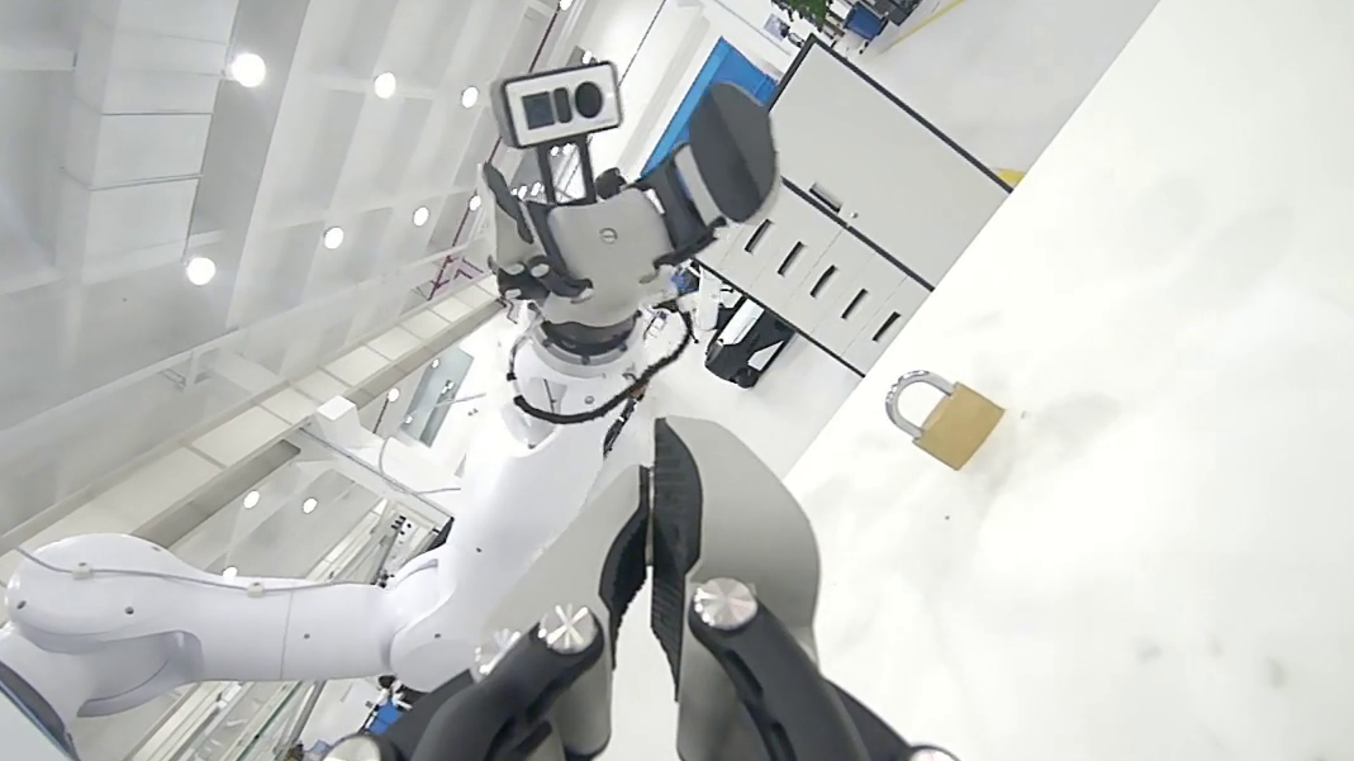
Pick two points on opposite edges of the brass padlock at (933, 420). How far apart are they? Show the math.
Physical size ≈ 3.9 cm
Edges: (917, 444), (959, 384)
Apparent size = sqrt((959 - 917)^2 + (444 - 384)^2) = 73 px
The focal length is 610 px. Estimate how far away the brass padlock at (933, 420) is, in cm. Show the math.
Depth = focal length * physical size / apparent size = 610 * 3.9 / 73 = 32.6 cm
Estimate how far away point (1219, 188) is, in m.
0.263
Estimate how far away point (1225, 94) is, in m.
0.285
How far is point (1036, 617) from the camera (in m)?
0.242
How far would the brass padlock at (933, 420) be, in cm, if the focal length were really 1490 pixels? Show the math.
Depth = focal length * physical size / apparent size = 1490 * 3.9 / 73 = 79.6 cm
